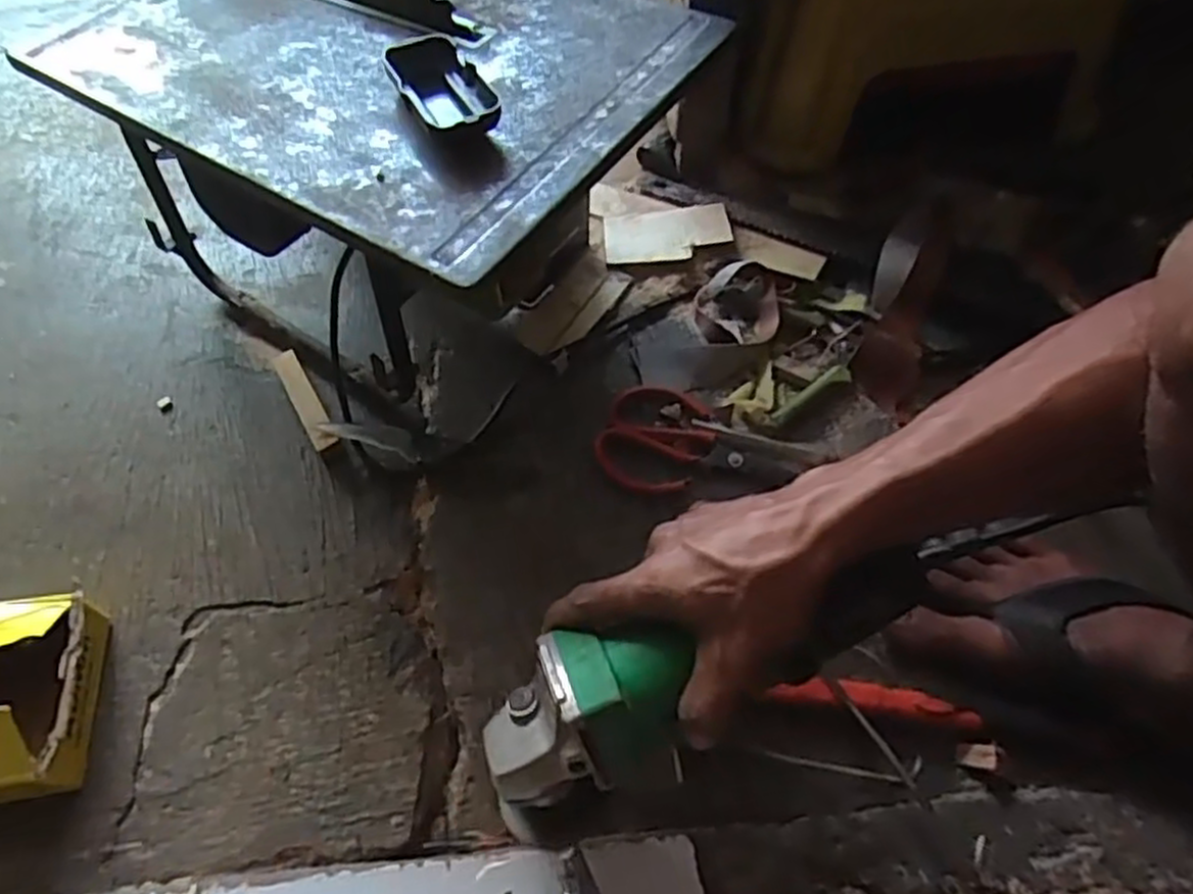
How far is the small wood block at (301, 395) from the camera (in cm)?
68.0
